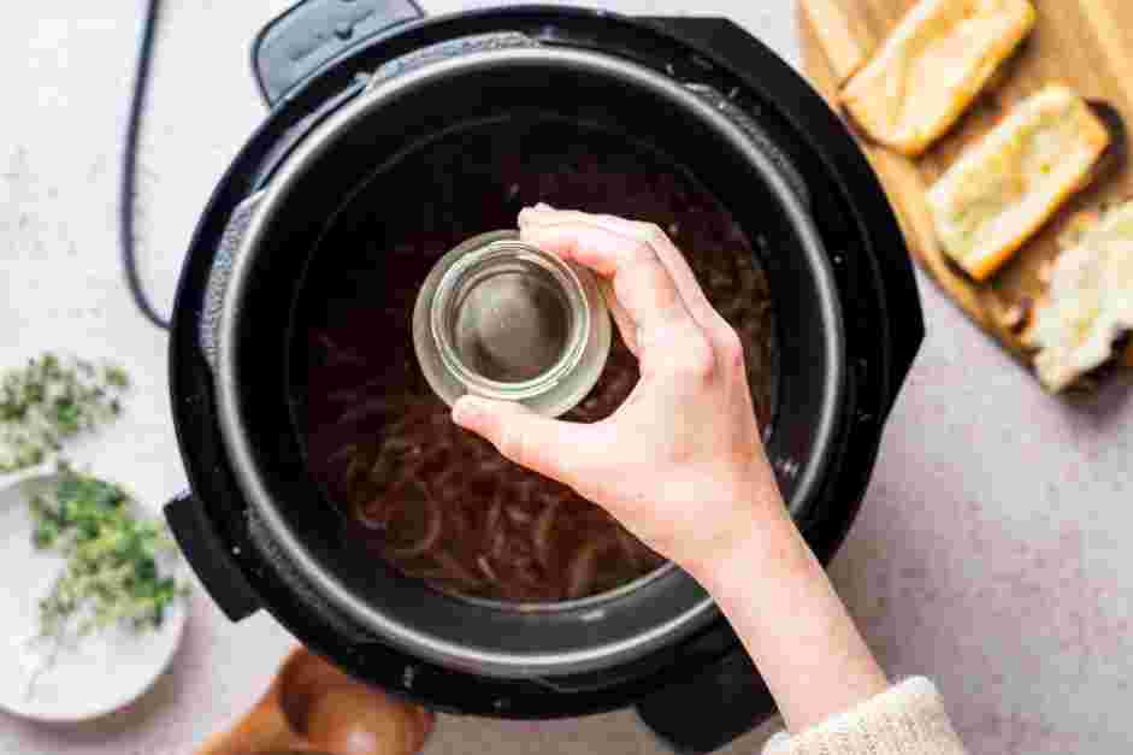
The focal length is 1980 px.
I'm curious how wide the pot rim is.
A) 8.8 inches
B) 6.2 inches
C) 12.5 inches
A
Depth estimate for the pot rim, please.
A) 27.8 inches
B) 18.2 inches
A
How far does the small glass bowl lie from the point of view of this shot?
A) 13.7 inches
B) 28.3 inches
B
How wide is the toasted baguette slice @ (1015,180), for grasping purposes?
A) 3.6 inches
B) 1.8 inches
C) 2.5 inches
B
